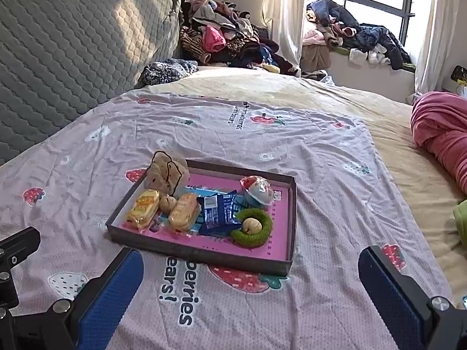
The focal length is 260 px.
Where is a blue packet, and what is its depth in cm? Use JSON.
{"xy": [220, 222], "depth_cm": 41.4}
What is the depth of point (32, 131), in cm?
60.4
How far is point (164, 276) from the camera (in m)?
0.350
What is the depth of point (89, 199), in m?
0.451
